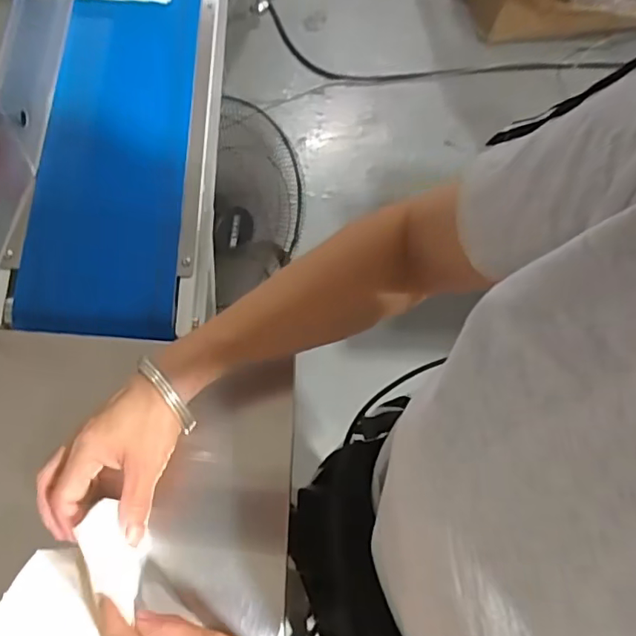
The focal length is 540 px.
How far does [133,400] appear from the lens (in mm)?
356

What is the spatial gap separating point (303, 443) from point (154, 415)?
1.152 metres

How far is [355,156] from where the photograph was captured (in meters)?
1.688

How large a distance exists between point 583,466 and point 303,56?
185.0 centimetres

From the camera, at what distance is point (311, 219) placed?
5.368 ft

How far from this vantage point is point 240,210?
3.680 ft

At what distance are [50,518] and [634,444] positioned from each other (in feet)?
1.127

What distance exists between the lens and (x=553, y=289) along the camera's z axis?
0.774 feet

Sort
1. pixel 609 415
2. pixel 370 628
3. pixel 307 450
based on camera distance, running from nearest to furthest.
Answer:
1. pixel 609 415
2. pixel 370 628
3. pixel 307 450

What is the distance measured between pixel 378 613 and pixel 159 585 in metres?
0.174

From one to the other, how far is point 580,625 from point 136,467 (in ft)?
0.869

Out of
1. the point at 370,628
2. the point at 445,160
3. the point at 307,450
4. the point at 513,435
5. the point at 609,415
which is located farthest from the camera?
the point at 445,160

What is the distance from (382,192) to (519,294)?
149.0 centimetres

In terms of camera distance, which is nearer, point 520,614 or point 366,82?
point 520,614

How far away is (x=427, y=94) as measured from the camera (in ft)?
5.902

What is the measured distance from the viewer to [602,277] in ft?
0.732

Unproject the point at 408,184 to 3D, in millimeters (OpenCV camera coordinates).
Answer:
(232, -372, 1698)

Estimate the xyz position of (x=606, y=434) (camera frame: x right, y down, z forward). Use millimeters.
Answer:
(97, 43, 210)

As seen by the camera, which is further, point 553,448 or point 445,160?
point 445,160

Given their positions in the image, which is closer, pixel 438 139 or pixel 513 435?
pixel 513 435

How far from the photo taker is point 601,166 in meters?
0.251

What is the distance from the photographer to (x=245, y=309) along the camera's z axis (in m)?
0.381

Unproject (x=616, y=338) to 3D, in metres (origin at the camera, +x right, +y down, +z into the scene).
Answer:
(0.102, 0.010, 0.219)
